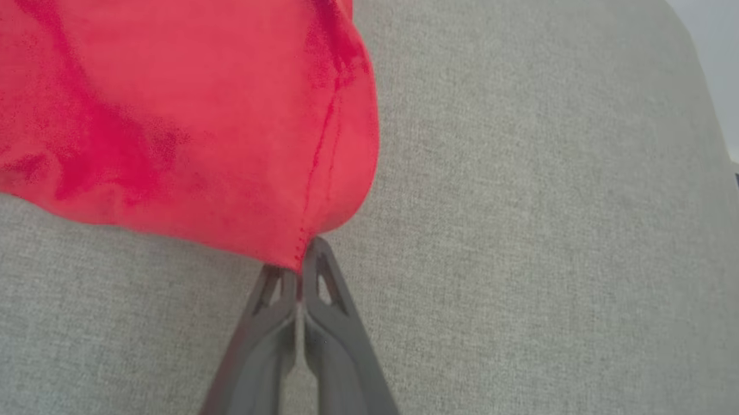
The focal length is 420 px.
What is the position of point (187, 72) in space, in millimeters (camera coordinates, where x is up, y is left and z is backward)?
(53, 70, -159)

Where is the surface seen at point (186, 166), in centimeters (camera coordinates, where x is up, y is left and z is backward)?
(1.5, 6.4, -14.3)

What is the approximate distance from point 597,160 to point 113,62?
0.827 ft

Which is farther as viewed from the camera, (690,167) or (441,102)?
(690,167)

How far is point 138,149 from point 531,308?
7.21 inches

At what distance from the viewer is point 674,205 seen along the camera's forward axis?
269 mm

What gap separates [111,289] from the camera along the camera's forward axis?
144 millimetres

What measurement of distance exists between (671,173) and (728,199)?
0.168 ft

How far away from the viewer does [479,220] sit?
0.211m

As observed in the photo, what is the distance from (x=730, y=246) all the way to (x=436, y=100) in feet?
0.680

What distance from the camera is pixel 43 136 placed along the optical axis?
144 millimetres

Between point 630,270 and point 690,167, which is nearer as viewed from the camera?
point 630,270

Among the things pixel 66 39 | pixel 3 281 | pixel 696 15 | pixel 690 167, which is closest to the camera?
pixel 3 281

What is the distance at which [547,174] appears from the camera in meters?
0.239

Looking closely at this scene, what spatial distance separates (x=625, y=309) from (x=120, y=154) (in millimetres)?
245

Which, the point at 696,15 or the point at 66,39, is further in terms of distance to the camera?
the point at 696,15

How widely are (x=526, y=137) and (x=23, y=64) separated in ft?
0.788

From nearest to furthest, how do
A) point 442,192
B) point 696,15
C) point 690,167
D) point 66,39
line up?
point 66,39 < point 442,192 < point 690,167 < point 696,15

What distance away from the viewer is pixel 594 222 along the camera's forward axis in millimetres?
238

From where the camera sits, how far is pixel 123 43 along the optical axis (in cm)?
15.9

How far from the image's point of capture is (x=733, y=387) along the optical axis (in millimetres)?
235

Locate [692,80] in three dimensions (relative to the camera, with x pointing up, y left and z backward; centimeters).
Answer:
(9.4, -24.0, -34.3)

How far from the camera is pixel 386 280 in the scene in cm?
18.3
